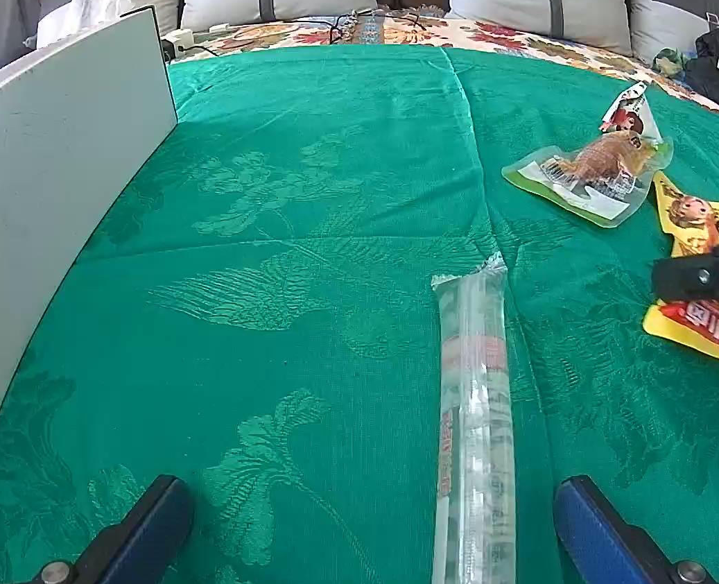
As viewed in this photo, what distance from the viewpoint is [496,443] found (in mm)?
92

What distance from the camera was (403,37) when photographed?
0.768m

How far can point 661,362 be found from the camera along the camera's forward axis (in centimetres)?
13.2

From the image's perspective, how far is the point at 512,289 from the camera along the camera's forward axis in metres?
0.157

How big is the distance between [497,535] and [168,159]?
27.0 centimetres

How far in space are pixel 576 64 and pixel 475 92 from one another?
24.46 inches

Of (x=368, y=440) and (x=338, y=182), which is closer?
(x=368, y=440)

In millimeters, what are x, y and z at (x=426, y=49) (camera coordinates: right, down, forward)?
(72, -276, 421)

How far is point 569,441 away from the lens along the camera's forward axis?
11.2 centimetres

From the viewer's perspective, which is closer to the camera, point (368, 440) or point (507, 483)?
point (507, 483)

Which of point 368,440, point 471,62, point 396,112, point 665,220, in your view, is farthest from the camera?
point 471,62

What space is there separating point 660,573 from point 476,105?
311 millimetres

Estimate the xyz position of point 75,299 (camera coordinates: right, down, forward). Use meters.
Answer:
(-0.129, -0.001, 0.164)

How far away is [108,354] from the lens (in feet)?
0.463

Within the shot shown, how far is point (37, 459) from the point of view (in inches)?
4.33

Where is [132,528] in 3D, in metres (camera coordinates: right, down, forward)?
(-0.052, 0.051, 0.075)

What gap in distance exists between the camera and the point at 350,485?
107 mm

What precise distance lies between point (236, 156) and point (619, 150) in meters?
0.224

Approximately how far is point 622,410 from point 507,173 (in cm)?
14.4

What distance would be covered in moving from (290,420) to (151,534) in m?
0.054

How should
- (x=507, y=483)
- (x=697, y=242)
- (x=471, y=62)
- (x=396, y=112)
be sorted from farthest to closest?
(x=471, y=62) → (x=396, y=112) → (x=697, y=242) → (x=507, y=483)

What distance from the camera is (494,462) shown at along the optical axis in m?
0.089

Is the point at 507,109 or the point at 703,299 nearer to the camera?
the point at 703,299
